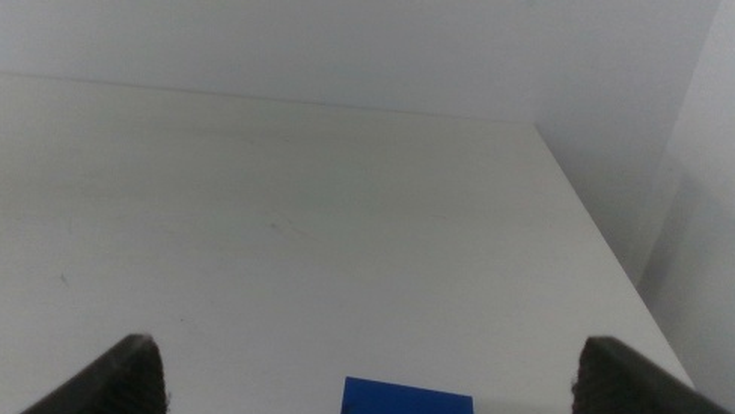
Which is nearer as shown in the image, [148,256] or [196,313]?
[196,313]

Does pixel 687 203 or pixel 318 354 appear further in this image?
pixel 687 203

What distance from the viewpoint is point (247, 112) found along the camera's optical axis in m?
0.604

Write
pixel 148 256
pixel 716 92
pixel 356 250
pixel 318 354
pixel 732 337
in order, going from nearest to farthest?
1. pixel 318 354
2. pixel 148 256
3. pixel 356 250
4. pixel 732 337
5. pixel 716 92

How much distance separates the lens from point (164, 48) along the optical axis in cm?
61.9

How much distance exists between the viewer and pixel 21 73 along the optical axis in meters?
0.624

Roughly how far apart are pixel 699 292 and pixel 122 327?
0.495m

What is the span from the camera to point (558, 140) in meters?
0.684

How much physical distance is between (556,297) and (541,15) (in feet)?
0.998

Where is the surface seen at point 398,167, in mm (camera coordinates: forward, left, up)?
(551, -25, 32)

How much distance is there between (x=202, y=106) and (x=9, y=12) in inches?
7.57

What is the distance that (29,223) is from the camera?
16.12 inches

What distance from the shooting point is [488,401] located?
337mm

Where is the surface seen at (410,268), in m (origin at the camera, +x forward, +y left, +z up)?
(0.427, -0.027, -0.039)

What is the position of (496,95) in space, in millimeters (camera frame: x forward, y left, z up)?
(656, -123, 107)

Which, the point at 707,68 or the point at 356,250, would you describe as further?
the point at 707,68

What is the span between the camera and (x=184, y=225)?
1.421 ft

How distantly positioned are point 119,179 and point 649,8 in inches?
18.79

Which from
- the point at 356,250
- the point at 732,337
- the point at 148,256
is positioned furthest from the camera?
the point at 732,337

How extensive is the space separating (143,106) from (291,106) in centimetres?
13.2

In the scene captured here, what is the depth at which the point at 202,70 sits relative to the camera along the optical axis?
2.067 ft

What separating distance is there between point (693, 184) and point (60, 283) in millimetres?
538

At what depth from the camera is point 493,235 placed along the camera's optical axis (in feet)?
1.559
